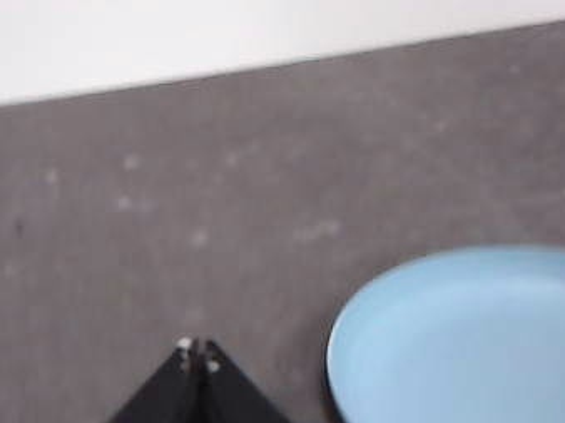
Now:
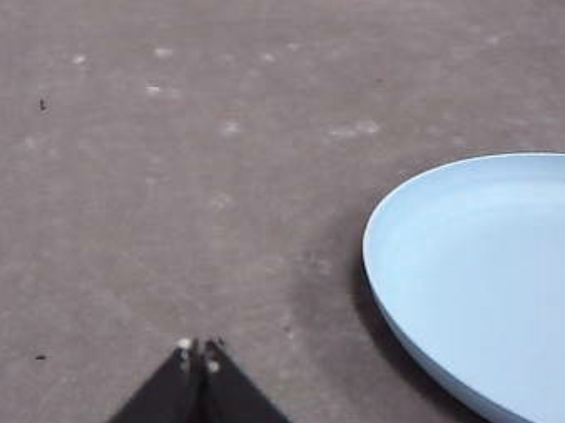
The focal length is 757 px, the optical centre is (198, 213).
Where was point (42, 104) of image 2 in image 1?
[19, 228]
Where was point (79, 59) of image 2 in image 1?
[52, 177]
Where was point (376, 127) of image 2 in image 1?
[337, 226]
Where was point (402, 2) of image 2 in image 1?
[354, 93]
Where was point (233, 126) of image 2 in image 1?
[202, 235]
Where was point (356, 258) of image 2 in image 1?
[322, 365]
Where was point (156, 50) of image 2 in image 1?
[125, 162]
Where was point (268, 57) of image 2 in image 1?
[231, 160]
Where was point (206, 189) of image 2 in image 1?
[179, 304]
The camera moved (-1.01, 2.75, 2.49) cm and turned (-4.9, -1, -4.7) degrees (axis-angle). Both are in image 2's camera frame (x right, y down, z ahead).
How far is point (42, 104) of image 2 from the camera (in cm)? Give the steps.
Same point in image 1: (19, 228)
Lens distortion: small
With the camera's turn undone = (19, 228) rotated by (4.9, 1, 4.7) degrees = (34, 149)
Parallax in y = 149 - 104 = 45 px
Pixels from centre = 149 - 213 = -64 px
Depth = (focal length * move down - pixels from centre * move ahead) / parallax = (757 * 2.75 - (-64) * 2.49) / 45 = (2081.75 - (-159.36)) / 45 = 2241.11 / 45 = 49.8 cm
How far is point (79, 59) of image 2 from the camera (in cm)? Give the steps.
Same point in image 1: (52, 177)
Lens distortion: small
With the camera's turn undone = (52, 177) rotated by (4.9, 1, 4.7) degrees = (71, 101)
Parallax in y = 101 - 59 = 42 px
Pixels from centre = 101 - 213 = -112 px
Depth = (focal length * move down - pixels from centre * move ahead) / parallax = (757 * 2.75 - (-112) * 2.49) / 42 = (2081.75 - (-278.88)) / 42 = 2360.63 / 42 = 56.2 cm
